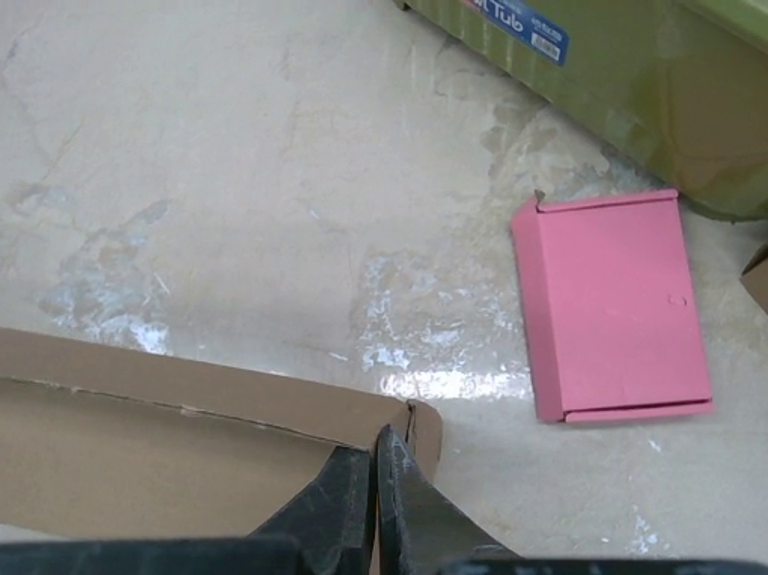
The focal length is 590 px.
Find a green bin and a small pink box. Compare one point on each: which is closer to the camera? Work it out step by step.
Green bin: at (723, 94), depth: about 25.1 cm
Small pink box: at (616, 352), depth: about 32.9 cm
Depths: 25.1 < 32.9
Closer: green bin
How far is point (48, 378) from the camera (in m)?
0.19
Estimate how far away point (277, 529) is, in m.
0.08
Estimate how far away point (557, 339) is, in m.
0.33
